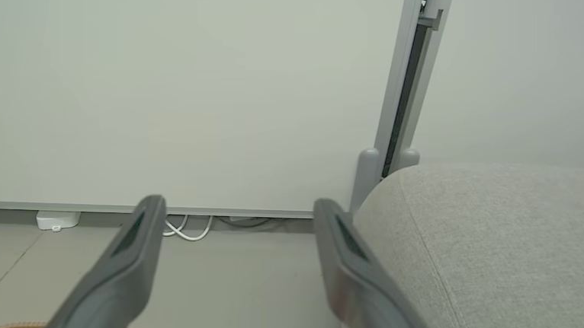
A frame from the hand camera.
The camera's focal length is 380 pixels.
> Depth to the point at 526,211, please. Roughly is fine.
39 centimeters
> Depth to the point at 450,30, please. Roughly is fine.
68 centimeters
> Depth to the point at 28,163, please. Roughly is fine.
73 centimeters
